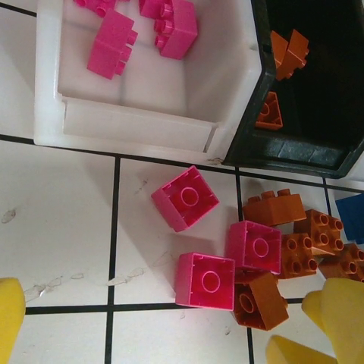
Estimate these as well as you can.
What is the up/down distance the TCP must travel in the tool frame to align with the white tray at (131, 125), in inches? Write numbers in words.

up: one inch

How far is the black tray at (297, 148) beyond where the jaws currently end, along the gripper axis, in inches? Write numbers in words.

six inches

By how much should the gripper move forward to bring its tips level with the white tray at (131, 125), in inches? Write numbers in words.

four inches

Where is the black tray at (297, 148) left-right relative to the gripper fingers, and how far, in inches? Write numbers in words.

right: four inches

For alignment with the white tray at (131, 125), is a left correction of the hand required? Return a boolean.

true

